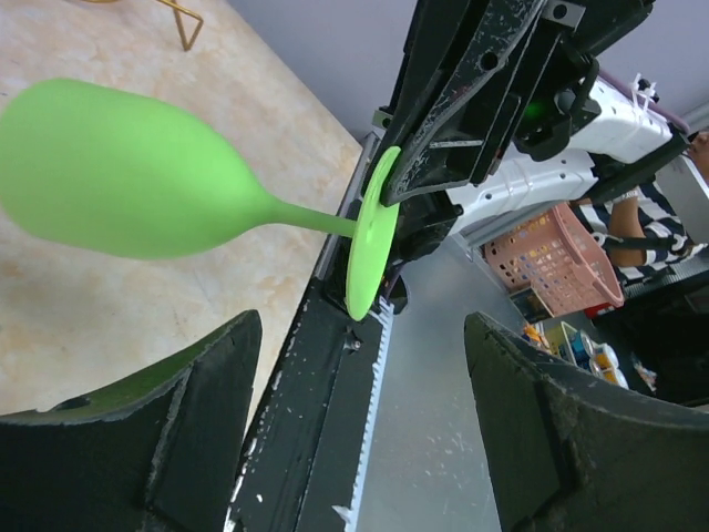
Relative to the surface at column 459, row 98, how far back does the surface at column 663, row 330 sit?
Around 168.6 inches deeper.
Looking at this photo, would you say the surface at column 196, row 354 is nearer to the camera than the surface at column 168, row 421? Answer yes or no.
no
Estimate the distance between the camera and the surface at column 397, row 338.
The surface at column 397, row 338 sits about 22.3 inches away.
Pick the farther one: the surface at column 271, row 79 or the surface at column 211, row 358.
The more distant is the surface at column 271, row 79.
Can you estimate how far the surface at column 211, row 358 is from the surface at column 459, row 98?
They're about 6.0 inches apart.
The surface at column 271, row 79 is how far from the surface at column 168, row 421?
Around 24.8 inches.
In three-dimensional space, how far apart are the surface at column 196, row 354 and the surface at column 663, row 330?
It comes to 214.8 inches.
